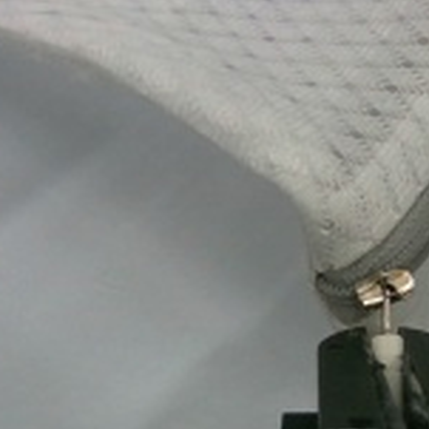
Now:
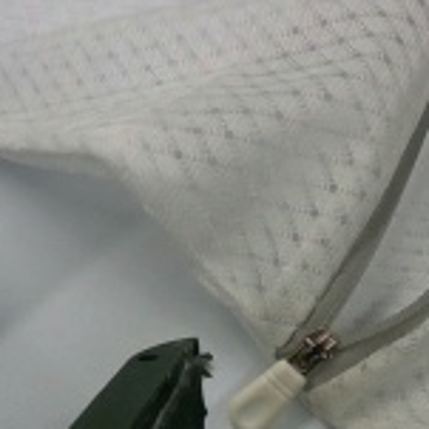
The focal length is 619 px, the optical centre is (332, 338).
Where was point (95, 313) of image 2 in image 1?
[45, 252]
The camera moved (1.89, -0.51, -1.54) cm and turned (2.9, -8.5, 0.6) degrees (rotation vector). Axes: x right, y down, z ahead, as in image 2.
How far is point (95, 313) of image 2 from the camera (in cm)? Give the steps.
Same point in image 1: (45, 252)
Lens distortion: small
With the camera's turn undone = (45, 252) rotated by (-2.9, 8.5, -0.6) degrees = (151, 290)
Shift in x = 151 - 95 = 56 px
Pixels from centre = 151 - 332 = -181 px
Depth = (focal length * move right - pixels from centre * move ahead) / shift = (619 * 1.89 - (-181) * (-1.54)) / 56 = (1169.91 - 278.74) / 56 = 891.17 / 56 = 15.9 cm
